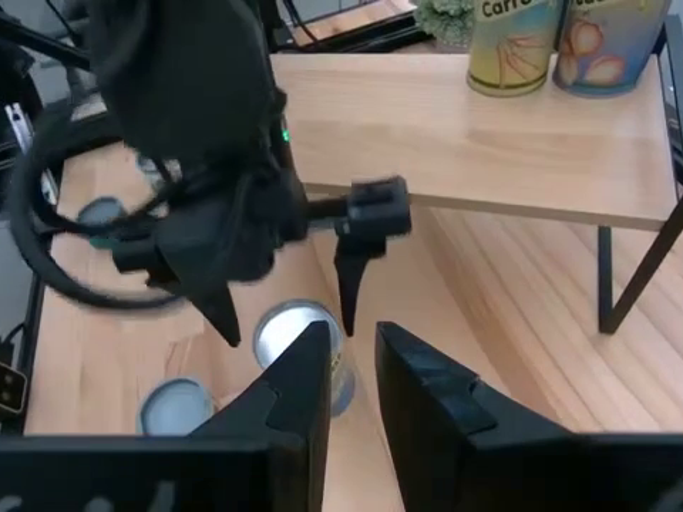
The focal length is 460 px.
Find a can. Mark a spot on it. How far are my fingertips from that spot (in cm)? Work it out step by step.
Where the fingertips would meet: at (358, 337), depth ≈ 10.9 cm
Can: at (514, 30), depth ≈ 34.6 cm
Forward = object depth − fingertip depth = 34.6 − 10.9 = 23.7 cm
Right of the fingertips ≈ 14.1 cm
Down from the fingertips ≈ -19.2 cm
Straight-line distance = √(forward² + right² + down²) = √(23.7² + 14.1² + (-19.2)²) = 33.6 cm
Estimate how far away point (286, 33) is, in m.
0.775
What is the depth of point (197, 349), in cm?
47.2
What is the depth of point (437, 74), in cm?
43.2
